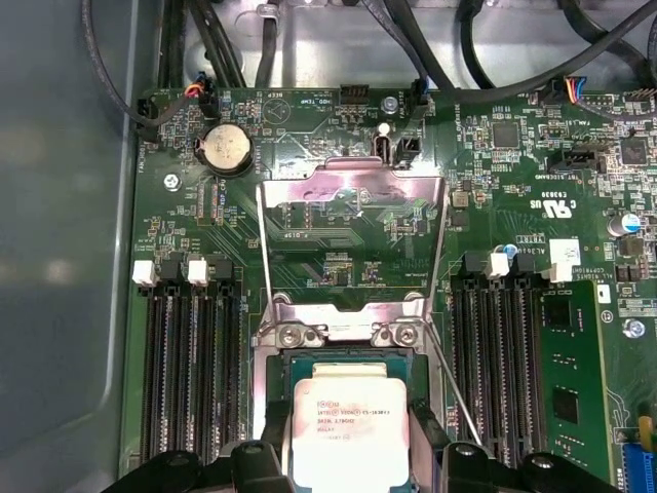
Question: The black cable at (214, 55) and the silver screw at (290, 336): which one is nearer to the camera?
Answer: the silver screw

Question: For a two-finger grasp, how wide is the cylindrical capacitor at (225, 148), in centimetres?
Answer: 2.3cm

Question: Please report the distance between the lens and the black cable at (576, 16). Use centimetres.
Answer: 17.6cm

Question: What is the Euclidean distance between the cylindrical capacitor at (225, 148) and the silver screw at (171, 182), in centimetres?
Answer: 2.8cm

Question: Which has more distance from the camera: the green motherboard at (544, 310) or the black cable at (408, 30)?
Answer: the green motherboard

